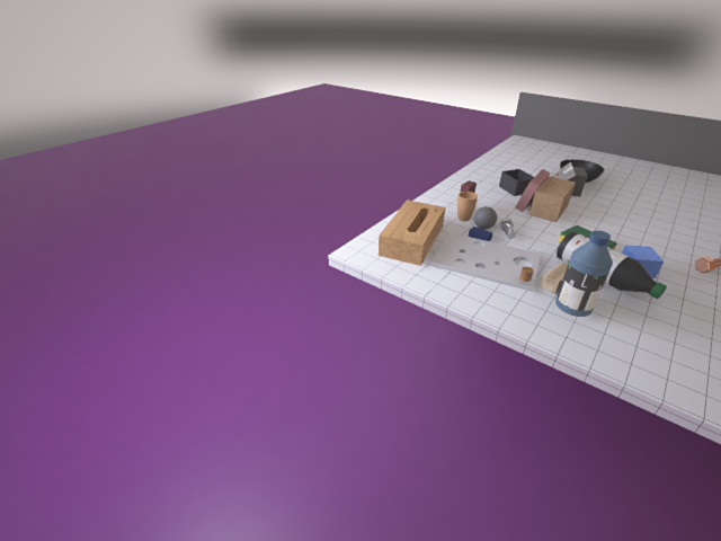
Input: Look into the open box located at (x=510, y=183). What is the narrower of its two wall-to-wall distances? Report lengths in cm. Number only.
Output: 6.1
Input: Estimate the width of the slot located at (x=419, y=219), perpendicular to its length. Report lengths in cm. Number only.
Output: 2.3
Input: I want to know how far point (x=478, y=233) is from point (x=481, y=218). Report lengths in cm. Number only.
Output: 4.6
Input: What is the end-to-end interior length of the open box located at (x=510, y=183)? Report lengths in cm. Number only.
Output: 7.4
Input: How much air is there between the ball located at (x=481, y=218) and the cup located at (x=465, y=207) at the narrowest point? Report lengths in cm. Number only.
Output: 1.2
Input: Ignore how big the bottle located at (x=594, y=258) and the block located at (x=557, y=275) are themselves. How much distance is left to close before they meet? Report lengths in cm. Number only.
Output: 0.8
